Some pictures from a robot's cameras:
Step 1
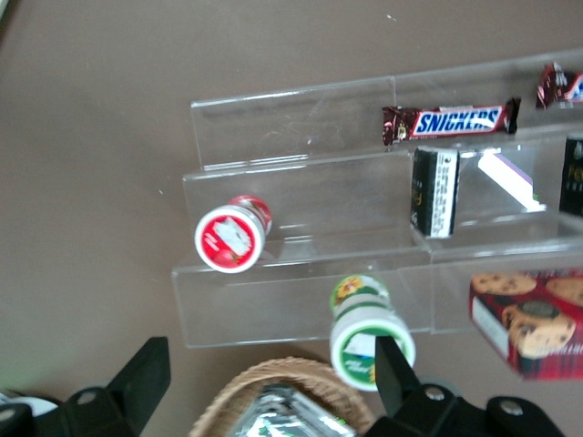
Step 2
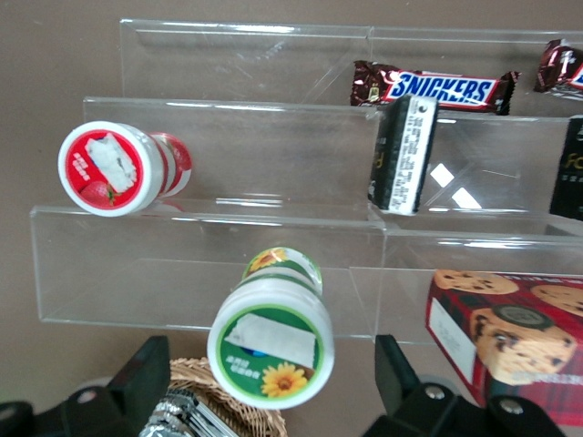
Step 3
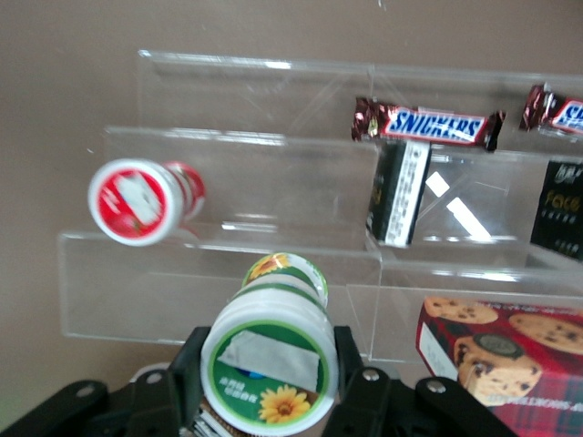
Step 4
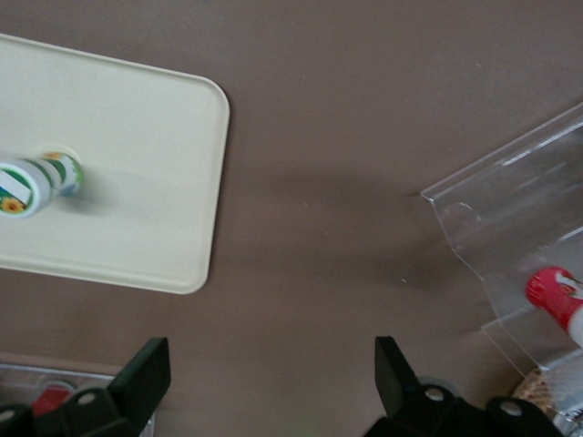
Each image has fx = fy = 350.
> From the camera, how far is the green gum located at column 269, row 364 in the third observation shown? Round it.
0.13 meters
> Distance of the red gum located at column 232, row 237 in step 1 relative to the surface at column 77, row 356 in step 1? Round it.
0.40 meters
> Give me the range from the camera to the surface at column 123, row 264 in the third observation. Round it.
0.26 meters
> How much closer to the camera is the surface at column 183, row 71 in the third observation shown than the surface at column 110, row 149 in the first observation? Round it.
0.08 meters
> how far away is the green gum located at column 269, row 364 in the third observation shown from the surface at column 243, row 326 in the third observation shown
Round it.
0.02 meters
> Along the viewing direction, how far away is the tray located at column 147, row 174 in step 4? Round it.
0.41 meters
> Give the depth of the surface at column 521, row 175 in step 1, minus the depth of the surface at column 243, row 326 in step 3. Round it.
0.27 meters
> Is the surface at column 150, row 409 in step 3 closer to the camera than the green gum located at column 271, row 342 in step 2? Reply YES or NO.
YES
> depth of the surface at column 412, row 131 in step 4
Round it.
0.41 meters
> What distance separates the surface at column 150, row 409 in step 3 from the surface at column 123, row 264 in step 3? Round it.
0.19 meters
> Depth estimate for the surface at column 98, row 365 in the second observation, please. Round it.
0.41 meters
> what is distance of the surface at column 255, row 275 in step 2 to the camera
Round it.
0.18 meters
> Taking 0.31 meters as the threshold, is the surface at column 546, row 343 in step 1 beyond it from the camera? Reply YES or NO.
NO
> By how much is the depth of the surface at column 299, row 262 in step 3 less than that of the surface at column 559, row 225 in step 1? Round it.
0.14 meters
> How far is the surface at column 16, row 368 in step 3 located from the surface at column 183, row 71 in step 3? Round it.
0.41 meters
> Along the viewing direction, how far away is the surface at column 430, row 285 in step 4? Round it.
0.48 meters
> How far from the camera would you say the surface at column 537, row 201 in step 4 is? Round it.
0.45 meters
